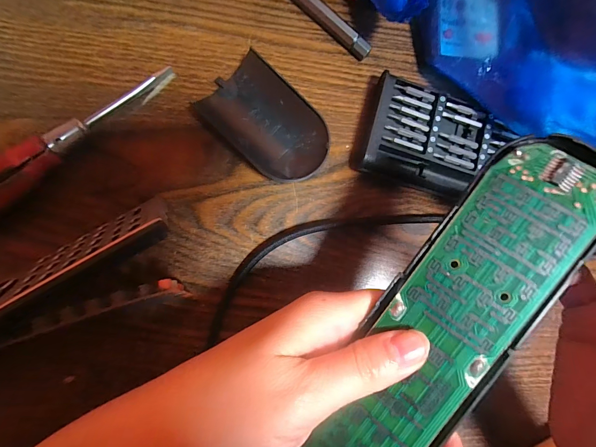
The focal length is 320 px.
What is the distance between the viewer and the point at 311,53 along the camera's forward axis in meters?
0.21

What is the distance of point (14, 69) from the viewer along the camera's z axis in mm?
178

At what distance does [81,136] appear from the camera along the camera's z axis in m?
0.17

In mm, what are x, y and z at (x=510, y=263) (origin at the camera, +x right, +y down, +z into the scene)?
(78, 15, 117)

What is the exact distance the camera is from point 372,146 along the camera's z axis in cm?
19.1

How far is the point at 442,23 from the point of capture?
0.20 m

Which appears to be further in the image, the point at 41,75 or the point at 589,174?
the point at 41,75

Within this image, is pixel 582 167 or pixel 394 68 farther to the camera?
pixel 394 68

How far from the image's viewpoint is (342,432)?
0.419ft

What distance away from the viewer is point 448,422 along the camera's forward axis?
0.392 feet

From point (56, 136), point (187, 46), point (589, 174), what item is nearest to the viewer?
point (589, 174)

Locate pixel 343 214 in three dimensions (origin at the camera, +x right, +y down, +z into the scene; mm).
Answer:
(29, -6, 201)

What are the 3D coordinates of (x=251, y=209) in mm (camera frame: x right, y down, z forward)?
(-28, -8, 194)

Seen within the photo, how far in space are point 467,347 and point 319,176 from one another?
0.12m

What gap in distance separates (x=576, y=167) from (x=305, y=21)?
17.3 cm

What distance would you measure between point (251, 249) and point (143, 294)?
0.07 m

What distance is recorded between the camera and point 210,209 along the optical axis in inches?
7.47

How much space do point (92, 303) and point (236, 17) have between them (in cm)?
18.4

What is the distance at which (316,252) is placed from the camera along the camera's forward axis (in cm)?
19.7

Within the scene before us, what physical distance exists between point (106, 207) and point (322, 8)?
7.02 inches

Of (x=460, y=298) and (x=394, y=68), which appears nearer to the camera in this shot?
(x=460, y=298)

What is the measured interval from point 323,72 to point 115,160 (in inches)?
5.39

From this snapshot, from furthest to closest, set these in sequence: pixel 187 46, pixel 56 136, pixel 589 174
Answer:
pixel 187 46, pixel 56 136, pixel 589 174
